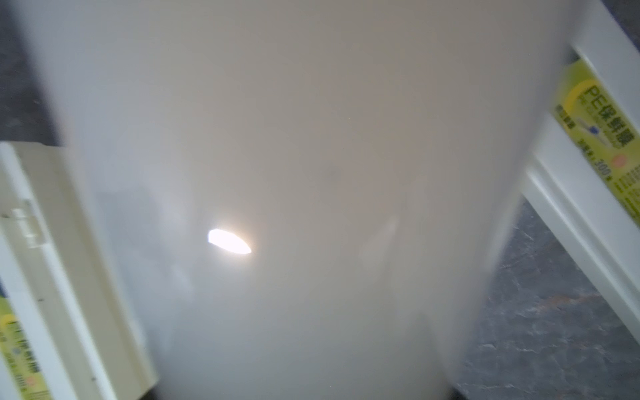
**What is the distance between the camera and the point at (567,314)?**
197 mm

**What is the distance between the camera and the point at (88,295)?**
182 mm

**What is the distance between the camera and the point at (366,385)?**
159 mm

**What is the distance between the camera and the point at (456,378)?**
220 mm

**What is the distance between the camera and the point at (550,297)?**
197 mm

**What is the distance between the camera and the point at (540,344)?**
204 mm

